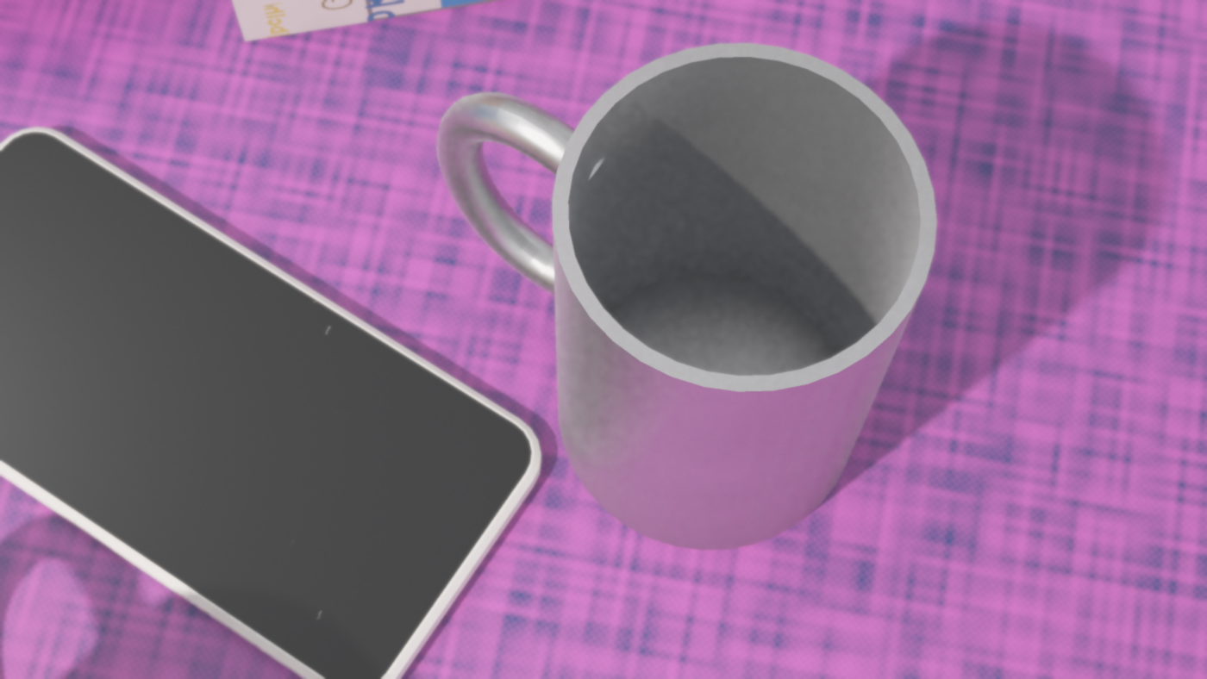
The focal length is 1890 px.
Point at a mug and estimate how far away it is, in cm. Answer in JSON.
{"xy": [712, 271], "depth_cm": 45.7}
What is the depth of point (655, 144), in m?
0.387
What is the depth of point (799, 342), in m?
0.452
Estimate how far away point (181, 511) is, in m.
0.430
